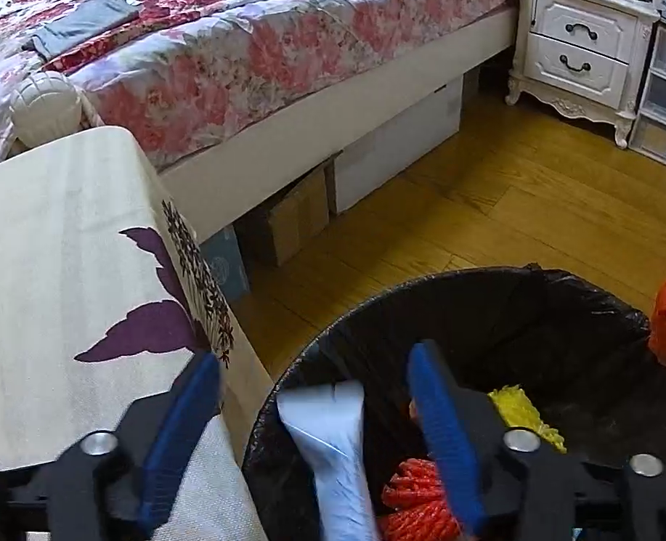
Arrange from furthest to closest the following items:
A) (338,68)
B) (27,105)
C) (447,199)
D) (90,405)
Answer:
(447,199)
(338,68)
(27,105)
(90,405)

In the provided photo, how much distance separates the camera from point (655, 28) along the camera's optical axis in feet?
3.497

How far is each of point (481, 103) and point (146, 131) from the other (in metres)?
1.432

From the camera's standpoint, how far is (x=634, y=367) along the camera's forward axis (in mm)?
236

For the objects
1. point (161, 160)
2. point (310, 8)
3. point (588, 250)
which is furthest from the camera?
point (588, 250)

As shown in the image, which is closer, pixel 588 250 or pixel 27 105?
pixel 27 105

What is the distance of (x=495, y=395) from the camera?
11.45 inches

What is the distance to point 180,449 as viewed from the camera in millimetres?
83

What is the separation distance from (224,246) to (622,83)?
1.446 metres

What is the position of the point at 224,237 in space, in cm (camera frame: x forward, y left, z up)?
(84.9, 21.2, 6.4)

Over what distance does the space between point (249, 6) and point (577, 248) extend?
3.190ft

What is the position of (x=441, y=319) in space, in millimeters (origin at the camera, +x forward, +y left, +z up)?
(283, -70, -32)

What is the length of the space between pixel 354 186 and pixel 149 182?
91.4 centimetres

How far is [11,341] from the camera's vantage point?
0.160m

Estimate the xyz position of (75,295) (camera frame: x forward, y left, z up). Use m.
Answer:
(0.181, 0.118, -0.013)

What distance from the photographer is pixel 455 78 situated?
124.2cm

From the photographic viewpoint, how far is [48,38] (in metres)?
0.506

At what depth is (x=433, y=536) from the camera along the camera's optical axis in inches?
8.42

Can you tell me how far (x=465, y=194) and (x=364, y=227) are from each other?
325 millimetres

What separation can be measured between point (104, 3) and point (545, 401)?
0.755m

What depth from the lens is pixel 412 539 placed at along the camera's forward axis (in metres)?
0.215

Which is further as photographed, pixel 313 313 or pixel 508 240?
pixel 508 240

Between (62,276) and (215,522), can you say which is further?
(62,276)
